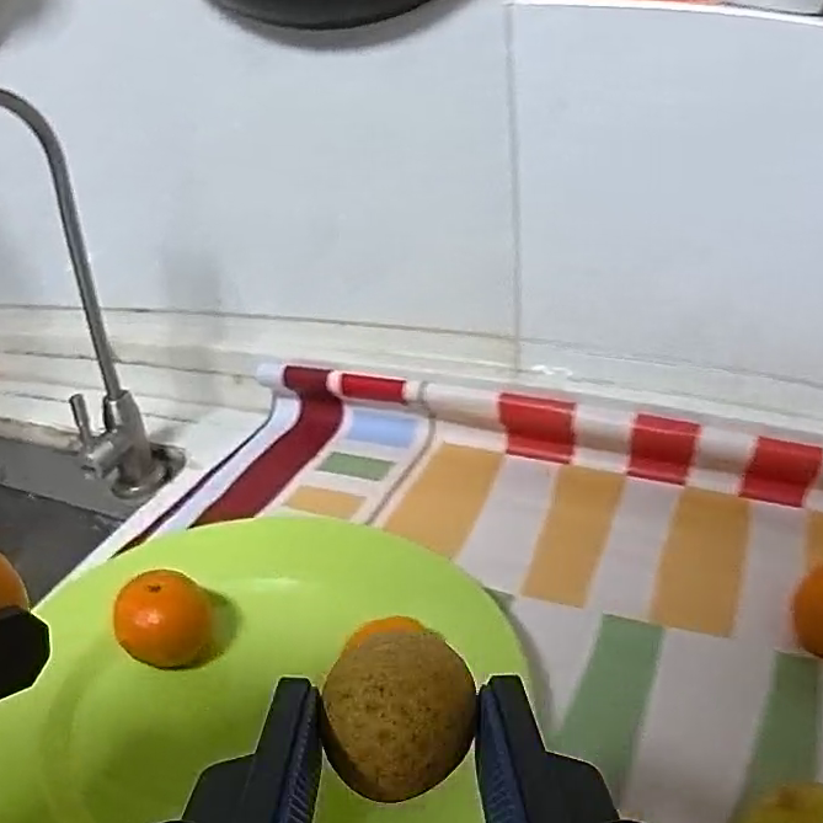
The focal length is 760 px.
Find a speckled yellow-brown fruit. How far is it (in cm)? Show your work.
Location: (396, 689)
Edges: (395, 632), (404, 800)
Apparent size = sqrt((404 - 395)**2 + (800 - 632)**2) = 168 px
Physical size ~ 2.7 cm
Distance = focal length * physical size / apparent size = 760 * 2.7 / 168 = 12.2 cm
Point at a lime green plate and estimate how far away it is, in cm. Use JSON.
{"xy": [89, 755], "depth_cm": 26.4}
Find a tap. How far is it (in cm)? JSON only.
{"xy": [116, 450], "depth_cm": 43.2}
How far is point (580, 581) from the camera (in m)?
0.335
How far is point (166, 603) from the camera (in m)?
0.290
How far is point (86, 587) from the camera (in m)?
0.325
